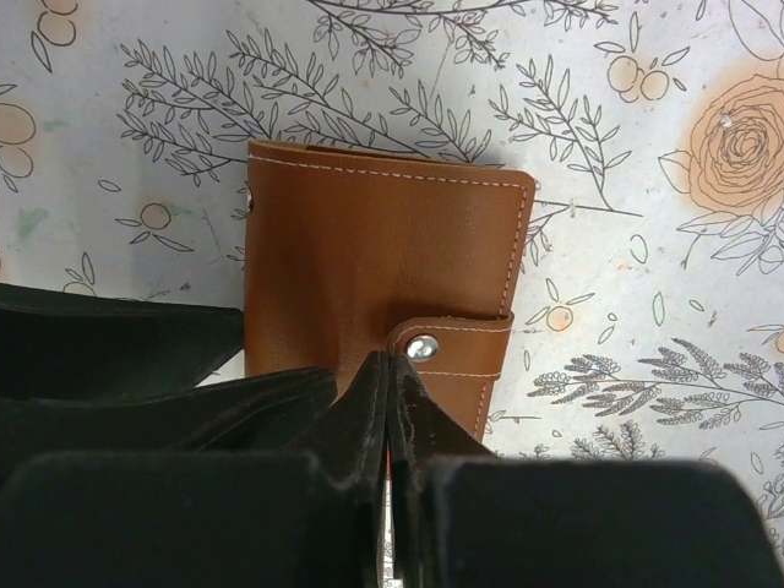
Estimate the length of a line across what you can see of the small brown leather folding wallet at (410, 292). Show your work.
True size ≈ 7.8 cm
Edges: (245, 272), (510, 305)
Apparent size = √((510 - 245)² + (305 - 272)²) = 267 px
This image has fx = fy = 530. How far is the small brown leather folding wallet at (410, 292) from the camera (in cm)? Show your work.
Distance from the camera = focal length × true size / apparent size = 530 × 7.8 / 267 = 15.5 cm
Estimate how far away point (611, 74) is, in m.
0.149
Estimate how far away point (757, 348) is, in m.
0.191
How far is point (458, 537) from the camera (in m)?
0.031
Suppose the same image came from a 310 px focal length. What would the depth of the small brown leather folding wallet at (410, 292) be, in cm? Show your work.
Distance from the camera = focal length × true size / apparent size = 310 × 7.8 / 267 = 9.1 cm
